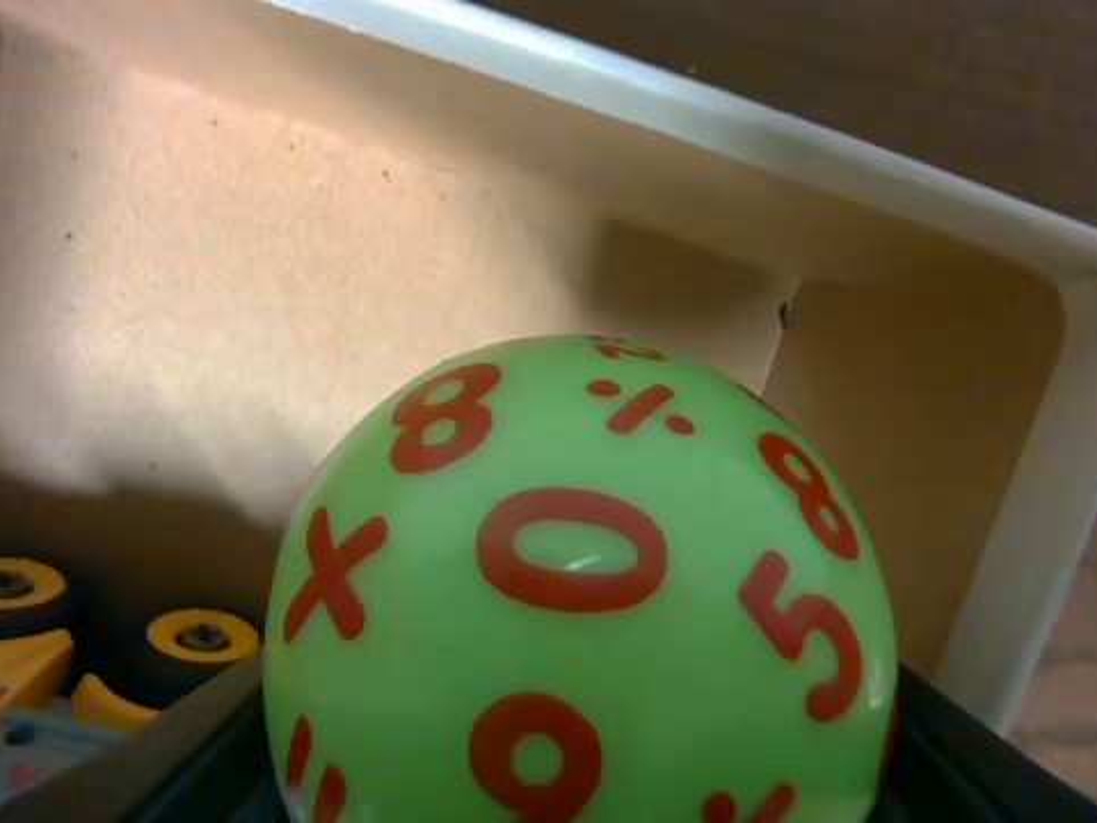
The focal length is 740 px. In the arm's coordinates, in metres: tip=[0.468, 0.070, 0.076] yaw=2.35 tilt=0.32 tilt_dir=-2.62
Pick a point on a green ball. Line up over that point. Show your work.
Green ball: at (579, 620)
Where the gripper would land: (548, 511)
Error right in the picture ≈ -0.003 m
Error up in the picture ≈ 0.021 m (measured in the arm's xy plane; from this camera angle, the point appears below the landing spot)
Picture right, in the arm's axes = (cos(yaw), sin(yaw)) = (cos(2.35), sin(2.35)) = (-0.703, 0.711)
Picture up, in the arm's axes = (-sin(yaw), cos(yaw)) = (-0.711, -0.703)
Move = error right · picture right + error up · picture up = -0.003 · (-0.703, 0.711) + 0.021 · (-0.711, -0.703) = (-0.013, -0.017) m
Goal = tip + move = (0.468, 0.070) + (-0.013, -0.017) = (0.455, 0.053) m
Length of the move = √((-0.013)² + (-0.017)²) = 0.021 m
Lined up already (within 0.02 m)? 0.021 ≥ 0.02, so no
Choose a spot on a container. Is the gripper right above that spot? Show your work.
Container: at (213, 204)
Where the gripper would land: (548, 511)
Error right in the picture ≈ -0.074 m
Error up in the picture ≈ 0.072 m
Picture right, in the arm's axes = (cos(yaw), sin(yaw)) = (cos(2.35), sin(2.35)) = (-0.703, 0.711)
Picture up, in the arm's axes = (-sin(yaw), cos(yaw)) = (-0.711, -0.703)
Move = error right · picture right + error up · picture up = -0.074 · (-0.703, 0.711) + 0.072 · (-0.711, -0.703) = (0.001, -0.103) m
Goal = tip + move = (0.468, 0.070) + (0.001, -0.103) = (0.469, -0.033) m
Length of the move = √(0.001² + (-0.103)²) = 0.103 m
Lined up (within 0.02 m)? 0.103 ≥ 0.02, so no
